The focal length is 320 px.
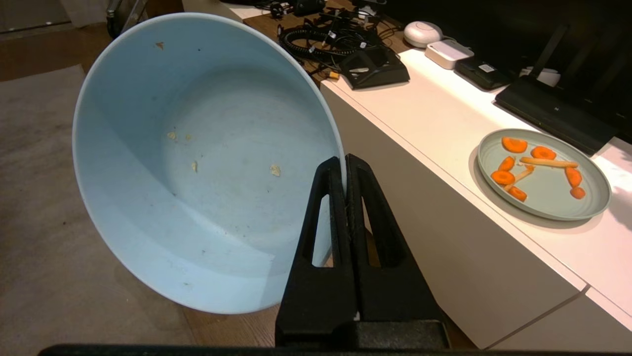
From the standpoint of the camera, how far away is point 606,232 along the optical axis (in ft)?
1.523

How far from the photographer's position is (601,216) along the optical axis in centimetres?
48.3

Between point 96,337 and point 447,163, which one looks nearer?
point 447,163

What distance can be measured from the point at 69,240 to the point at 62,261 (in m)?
0.066

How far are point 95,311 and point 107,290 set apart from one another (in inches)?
2.02

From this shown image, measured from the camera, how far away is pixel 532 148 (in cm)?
57.4

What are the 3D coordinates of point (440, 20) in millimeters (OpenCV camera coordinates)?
(334, -426, 849)

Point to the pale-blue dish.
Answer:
(207, 163)

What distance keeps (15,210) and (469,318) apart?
1.229 meters

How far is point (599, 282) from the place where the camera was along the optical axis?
0.413m

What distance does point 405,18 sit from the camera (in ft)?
2.994

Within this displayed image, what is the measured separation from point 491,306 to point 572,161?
0.288 meters

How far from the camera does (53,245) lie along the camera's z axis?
0.851m

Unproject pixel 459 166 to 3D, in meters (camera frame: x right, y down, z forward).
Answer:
(0.245, -0.021, 0.540)

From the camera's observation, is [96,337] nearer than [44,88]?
Yes

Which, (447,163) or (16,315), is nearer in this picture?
(447,163)

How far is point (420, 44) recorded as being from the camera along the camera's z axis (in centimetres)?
80.3

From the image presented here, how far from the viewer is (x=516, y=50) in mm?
748
